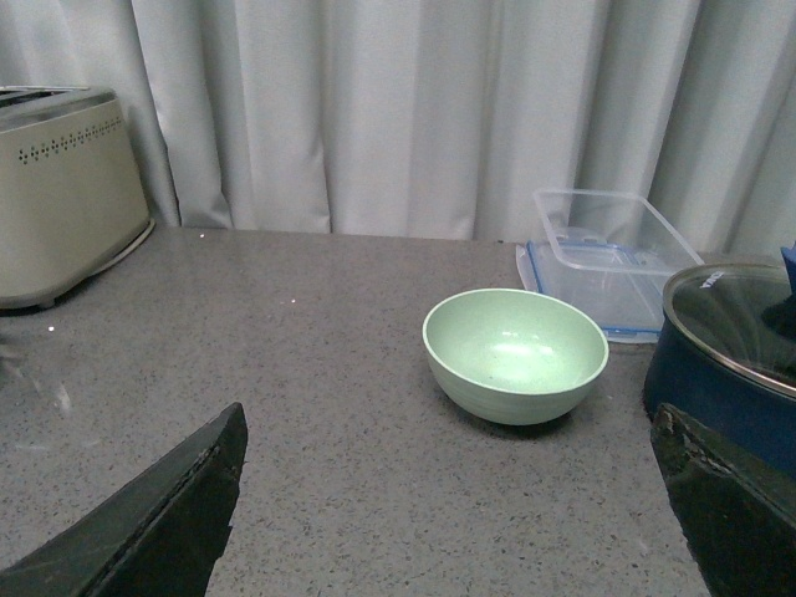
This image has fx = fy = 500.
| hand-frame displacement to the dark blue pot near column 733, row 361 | 18.9 centimetres to the right / 10.4 centimetres down / 15.9 centimetres forward |
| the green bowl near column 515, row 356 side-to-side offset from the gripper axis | 9.1 centimetres to the right |
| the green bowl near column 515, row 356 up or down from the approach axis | down |
